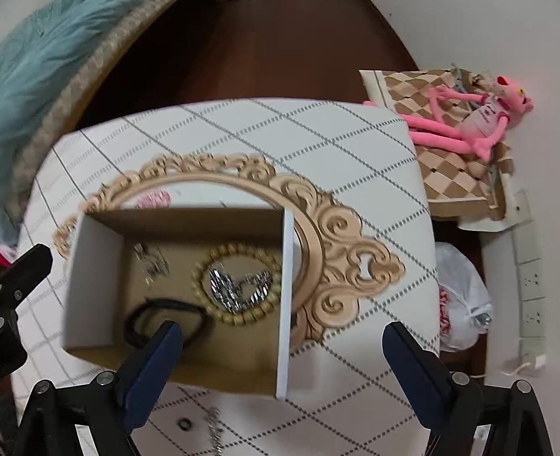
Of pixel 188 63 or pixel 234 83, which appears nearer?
pixel 234 83

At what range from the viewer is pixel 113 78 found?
3.476 feet

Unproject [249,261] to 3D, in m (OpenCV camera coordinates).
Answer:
(-0.027, 0.030, 0.224)

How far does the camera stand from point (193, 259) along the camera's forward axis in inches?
8.98

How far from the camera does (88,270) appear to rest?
0.586ft

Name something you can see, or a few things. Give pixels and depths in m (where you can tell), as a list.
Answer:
- pink plush toy (471, 123): 0.476 m
- silver chain (219, 444)
- table (325, 136): 0.275 m
- white plastic bag (463, 302): 0.458 m
- open cardboard box (97, 256): 0.192 m
- beaded bracelet (238, 319)

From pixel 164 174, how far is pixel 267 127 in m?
0.129

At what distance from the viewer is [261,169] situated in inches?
10.29

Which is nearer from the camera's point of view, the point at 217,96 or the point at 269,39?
the point at 217,96

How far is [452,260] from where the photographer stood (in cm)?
54.7

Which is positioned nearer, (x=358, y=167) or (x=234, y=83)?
(x=358, y=167)

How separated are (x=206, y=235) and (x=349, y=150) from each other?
0.175 meters

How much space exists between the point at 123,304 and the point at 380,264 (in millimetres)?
255

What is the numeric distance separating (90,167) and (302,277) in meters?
0.319

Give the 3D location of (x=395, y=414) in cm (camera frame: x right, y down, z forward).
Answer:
(10.8, 16.9, 17.3)

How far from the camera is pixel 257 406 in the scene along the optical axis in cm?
18.3

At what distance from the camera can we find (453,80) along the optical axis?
559 mm

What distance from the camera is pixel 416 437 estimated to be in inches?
6.31
